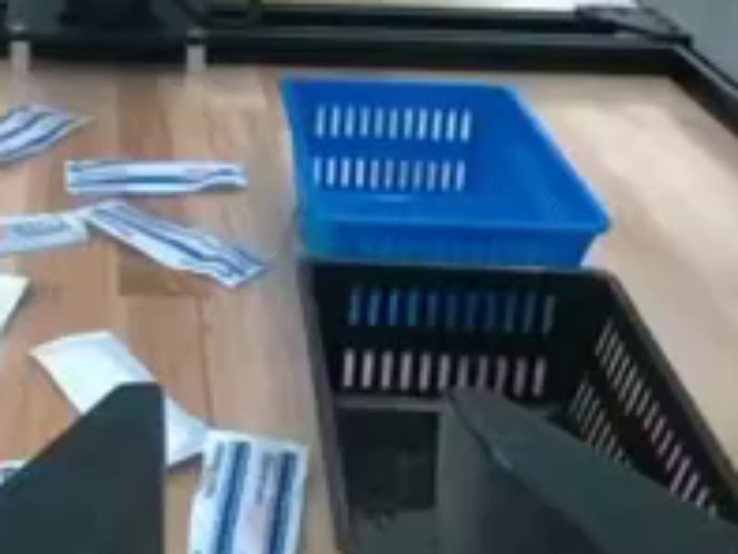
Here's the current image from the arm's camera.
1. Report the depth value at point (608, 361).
0.422 metres
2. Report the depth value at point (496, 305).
0.440 metres
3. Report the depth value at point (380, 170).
0.592 metres
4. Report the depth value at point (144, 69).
0.721 metres
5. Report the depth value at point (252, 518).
0.381 metres
